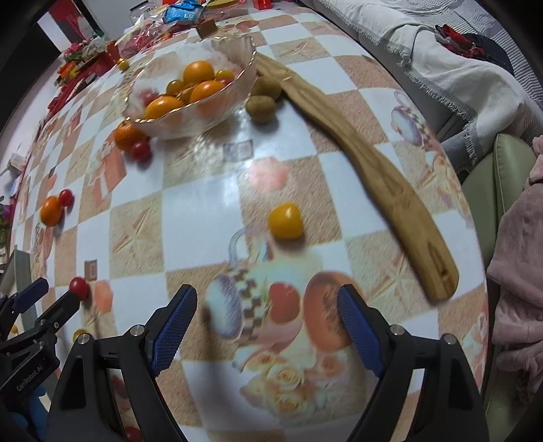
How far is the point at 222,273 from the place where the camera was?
0.434 ft

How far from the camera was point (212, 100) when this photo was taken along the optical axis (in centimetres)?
11.8

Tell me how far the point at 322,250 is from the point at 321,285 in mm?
22

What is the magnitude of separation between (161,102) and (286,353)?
0.21 meters

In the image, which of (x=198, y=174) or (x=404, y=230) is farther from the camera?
(x=198, y=174)

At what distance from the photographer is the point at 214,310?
127 mm

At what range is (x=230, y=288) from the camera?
5.10 inches

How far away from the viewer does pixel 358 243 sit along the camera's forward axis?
0.13 metres

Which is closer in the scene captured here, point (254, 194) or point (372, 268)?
point (372, 268)

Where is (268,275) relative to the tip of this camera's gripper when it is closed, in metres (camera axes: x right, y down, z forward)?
(0.000, -0.009, 0.000)

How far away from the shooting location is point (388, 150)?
0.441 ft

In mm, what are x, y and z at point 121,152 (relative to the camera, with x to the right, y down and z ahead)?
(-154, -84, 171)

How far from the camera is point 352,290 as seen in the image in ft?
0.34

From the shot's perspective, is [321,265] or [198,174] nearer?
[321,265]

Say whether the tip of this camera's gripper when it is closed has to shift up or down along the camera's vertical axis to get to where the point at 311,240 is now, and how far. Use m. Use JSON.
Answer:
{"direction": "up", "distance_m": 0.031}

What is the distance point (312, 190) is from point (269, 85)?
0.10 metres

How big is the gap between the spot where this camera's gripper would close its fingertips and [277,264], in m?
0.02

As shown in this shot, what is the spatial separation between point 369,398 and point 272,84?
0.844ft

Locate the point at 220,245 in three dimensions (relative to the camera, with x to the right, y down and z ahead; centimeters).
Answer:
(-3.1, 0.9, 13.7)

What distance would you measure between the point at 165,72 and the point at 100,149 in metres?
0.12

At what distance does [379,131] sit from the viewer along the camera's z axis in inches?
5.47

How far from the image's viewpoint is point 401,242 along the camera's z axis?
0.12 m

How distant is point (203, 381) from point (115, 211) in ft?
0.53

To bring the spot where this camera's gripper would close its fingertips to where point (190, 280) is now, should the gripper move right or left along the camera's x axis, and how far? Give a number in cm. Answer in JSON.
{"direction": "left", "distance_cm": 5.3}

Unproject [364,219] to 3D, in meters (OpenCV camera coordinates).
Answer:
(0.067, -0.009, 0.131)
